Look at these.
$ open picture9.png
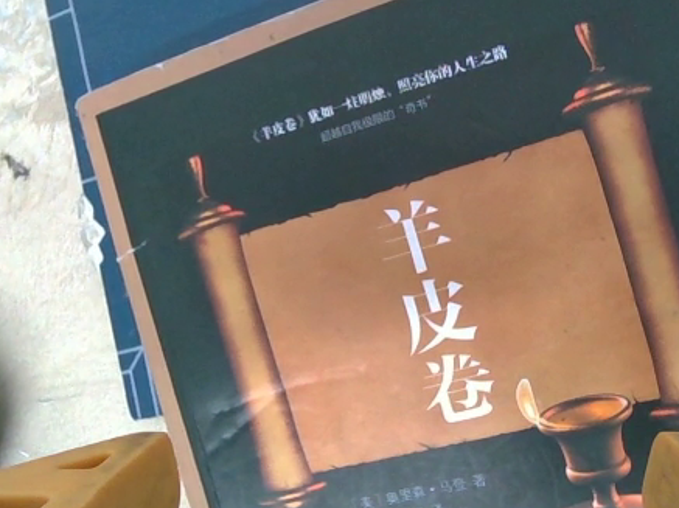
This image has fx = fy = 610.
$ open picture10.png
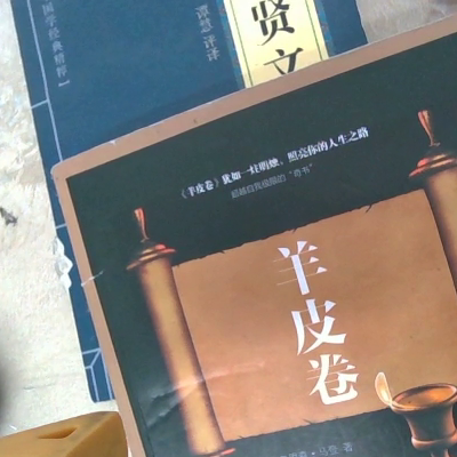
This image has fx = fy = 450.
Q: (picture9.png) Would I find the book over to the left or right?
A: right
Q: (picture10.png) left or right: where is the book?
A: right
